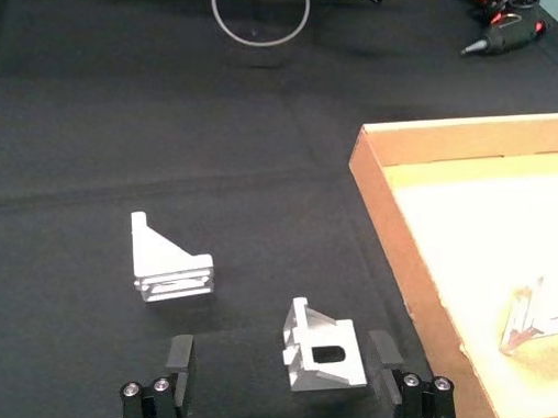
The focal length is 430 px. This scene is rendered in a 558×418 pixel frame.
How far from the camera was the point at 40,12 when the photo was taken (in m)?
0.389

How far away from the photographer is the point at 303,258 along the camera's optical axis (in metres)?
0.277

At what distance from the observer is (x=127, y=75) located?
0.356m

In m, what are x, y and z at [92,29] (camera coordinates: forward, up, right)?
(0.386, 0.168, -0.174)

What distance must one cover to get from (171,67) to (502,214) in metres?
0.289

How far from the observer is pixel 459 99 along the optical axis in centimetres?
39.9

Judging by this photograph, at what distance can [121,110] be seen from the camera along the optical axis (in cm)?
33.0

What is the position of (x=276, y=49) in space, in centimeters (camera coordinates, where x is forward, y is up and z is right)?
(40.6, 15.1, -0.3)

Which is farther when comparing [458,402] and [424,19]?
[424,19]

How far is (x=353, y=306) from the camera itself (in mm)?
262

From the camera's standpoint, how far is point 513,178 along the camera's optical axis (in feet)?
1.140

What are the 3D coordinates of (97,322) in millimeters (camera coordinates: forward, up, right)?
(234, -63, -100)

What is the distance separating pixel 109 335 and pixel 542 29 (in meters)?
0.513

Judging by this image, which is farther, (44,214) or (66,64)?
(66,64)

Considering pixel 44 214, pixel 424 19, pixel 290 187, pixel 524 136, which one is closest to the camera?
pixel 44 214

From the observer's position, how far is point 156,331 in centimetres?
23.5

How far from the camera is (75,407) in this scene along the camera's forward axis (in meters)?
0.208

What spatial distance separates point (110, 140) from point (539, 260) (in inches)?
12.30

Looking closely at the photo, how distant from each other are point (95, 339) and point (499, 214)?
11.15 inches

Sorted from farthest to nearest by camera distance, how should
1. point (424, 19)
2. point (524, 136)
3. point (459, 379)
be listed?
point (424, 19)
point (524, 136)
point (459, 379)

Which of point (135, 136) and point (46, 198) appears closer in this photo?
point (46, 198)

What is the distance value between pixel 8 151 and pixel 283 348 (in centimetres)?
23.2

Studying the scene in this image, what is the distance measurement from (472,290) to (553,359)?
0.055m
